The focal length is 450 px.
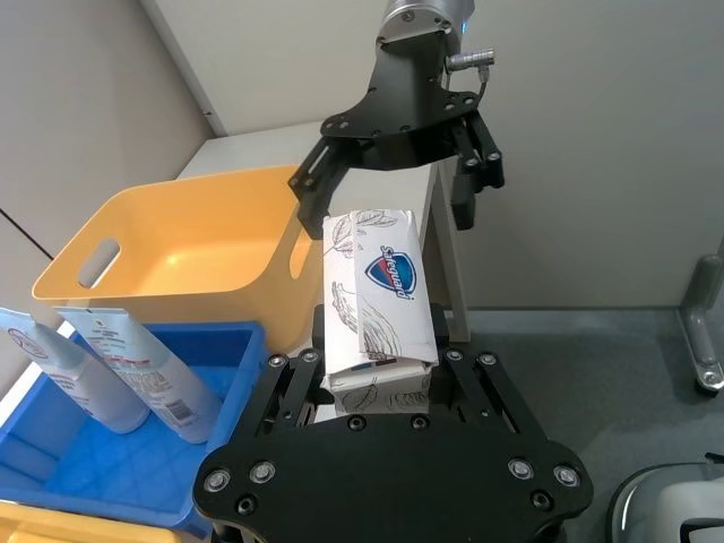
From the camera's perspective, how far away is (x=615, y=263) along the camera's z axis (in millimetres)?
1033

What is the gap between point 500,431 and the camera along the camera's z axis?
118 millimetres

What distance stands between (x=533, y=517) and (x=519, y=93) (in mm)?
813

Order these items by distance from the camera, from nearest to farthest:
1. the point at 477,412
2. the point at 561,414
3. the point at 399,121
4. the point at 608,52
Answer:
1. the point at 477,412
2. the point at 399,121
3. the point at 608,52
4. the point at 561,414

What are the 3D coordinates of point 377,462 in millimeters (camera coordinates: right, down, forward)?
(4, 47, 111)

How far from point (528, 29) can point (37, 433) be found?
33.30 inches

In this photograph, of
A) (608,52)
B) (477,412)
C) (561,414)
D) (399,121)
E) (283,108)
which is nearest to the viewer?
(477,412)

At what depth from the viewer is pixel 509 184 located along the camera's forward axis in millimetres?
924

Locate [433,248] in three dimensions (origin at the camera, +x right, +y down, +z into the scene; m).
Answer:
(0.178, -0.058, 1.093)

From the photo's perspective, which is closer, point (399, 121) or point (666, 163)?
point (399, 121)

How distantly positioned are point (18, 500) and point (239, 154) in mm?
669

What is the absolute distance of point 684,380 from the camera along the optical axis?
3.648 ft

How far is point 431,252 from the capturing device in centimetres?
110.9

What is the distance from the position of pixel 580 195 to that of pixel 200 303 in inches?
31.64

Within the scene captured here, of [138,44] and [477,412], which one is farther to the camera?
[138,44]

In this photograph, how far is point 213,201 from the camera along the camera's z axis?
53.5 cm

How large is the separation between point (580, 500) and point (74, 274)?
1.747 feet

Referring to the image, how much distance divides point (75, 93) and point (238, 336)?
50.5 centimetres

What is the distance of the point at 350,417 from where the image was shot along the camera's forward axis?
124 millimetres

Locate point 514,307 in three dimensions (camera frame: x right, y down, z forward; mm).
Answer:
(414, 95, 1203)

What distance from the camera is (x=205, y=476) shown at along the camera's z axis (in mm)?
110

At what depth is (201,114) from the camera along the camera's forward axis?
93.7 cm

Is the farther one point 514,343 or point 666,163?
point 514,343
